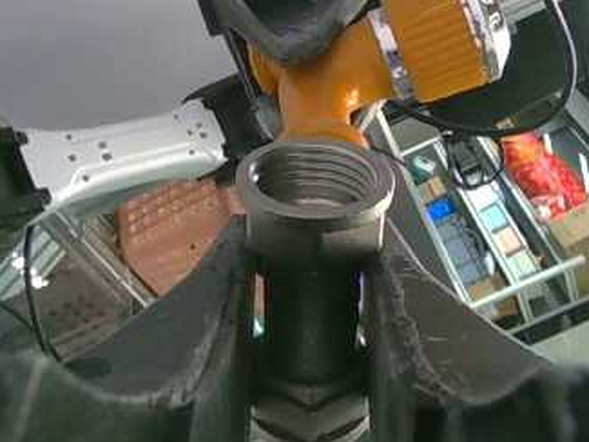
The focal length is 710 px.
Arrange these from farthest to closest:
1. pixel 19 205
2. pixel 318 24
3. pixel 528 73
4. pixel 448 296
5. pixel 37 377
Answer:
pixel 528 73 → pixel 19 205 → pixel 318 24 → pixel 448 296 → pixel 37 377

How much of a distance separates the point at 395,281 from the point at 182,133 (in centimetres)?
52.3

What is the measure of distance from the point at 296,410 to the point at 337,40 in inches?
4.67

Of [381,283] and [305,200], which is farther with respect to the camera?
[305,200]

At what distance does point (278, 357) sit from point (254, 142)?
54.0cm

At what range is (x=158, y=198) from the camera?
0.991 m

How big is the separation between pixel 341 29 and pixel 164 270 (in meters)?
0.819

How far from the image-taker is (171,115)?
24.06 inches

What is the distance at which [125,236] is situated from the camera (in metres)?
0.992

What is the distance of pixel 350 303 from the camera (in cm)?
12.0

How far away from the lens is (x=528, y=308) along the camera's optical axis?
13.822 feet

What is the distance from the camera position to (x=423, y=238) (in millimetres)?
1099

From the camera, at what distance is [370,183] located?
0.121 metres

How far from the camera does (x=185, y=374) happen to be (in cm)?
7.4

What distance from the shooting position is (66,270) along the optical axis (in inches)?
35.25

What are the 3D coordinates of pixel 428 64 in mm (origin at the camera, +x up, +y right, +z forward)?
(45, 39, 198)

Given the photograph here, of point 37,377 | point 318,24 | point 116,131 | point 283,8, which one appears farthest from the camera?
point 116,131

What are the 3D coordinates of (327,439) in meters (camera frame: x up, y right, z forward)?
(-0.038, 0.006, 0.129)

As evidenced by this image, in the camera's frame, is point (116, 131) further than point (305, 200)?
Yes

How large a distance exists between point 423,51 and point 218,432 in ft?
0.462

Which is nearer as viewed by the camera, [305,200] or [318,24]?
[305,200]

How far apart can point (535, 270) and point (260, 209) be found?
4389 millimetres

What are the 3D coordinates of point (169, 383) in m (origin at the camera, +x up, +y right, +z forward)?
(-0.015, -0.012, 0.069)
